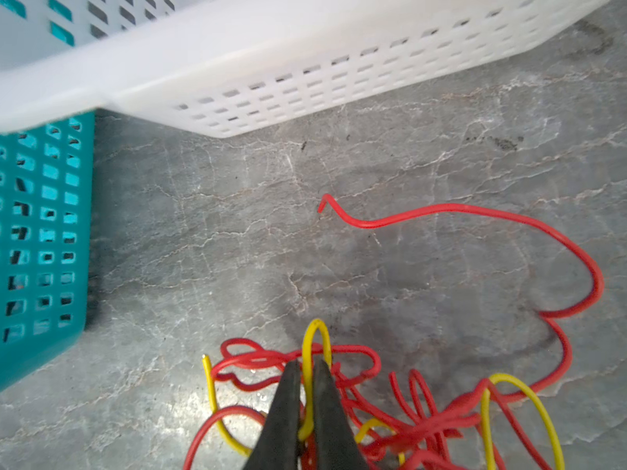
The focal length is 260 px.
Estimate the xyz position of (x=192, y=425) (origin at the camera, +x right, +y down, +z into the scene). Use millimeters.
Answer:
(-70, 103, 153)

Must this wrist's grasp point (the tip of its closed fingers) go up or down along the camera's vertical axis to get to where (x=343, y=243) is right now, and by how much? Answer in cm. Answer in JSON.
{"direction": "up", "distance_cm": 4.3}

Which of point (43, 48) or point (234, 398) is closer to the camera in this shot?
point (43, 48)

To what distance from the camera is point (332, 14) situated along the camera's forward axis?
4.9cm

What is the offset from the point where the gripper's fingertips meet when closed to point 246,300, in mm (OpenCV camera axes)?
(-35, -11, 59)

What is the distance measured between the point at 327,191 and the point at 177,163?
0.100 metres

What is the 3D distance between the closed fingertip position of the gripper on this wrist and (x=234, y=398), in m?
0.079

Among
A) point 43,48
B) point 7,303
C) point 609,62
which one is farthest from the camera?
point 609,62

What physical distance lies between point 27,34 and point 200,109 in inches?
2.20

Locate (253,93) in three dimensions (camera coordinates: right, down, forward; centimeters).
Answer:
(-2.4, -5.3, 10.2)

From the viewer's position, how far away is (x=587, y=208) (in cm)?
13.5

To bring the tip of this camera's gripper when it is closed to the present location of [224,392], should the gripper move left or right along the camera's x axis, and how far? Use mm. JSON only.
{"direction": "left", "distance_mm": 47}

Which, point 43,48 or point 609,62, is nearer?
point 43,48

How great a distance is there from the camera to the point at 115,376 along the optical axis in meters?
0.162

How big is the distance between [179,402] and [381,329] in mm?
124

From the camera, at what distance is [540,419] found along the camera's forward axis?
131 mm

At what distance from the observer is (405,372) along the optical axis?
0.461ft

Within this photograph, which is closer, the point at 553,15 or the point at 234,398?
the point at 553,15

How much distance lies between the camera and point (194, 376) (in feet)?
0.510

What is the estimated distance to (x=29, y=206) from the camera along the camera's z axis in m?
0.124

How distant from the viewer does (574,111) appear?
13.9 centimetres

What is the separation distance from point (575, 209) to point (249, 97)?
6.50 inches

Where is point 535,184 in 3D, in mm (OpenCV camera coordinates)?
(114, -25, 139)

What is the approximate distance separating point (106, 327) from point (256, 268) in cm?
10.6

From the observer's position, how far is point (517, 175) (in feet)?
0.460

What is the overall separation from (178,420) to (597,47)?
0.300m

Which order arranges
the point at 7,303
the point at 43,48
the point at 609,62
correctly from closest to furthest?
the point at 43,48 < the point at 7,303 < the point at 609,62
